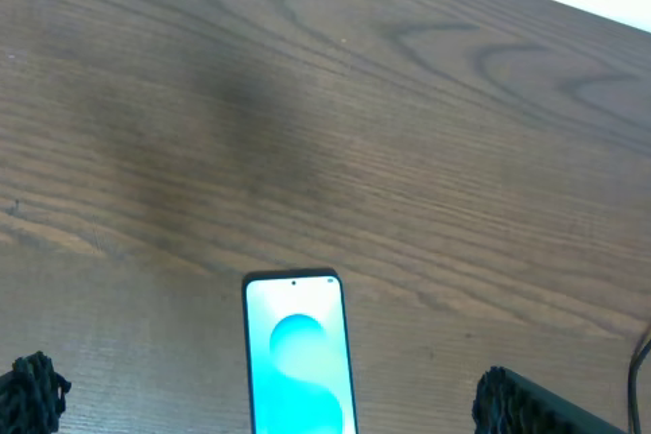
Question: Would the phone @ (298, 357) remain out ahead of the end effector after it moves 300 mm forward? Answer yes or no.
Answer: no

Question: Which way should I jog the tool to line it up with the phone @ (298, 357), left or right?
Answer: right

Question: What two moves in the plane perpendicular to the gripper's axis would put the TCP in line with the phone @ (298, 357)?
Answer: 22 mm to the right, 142 mm down

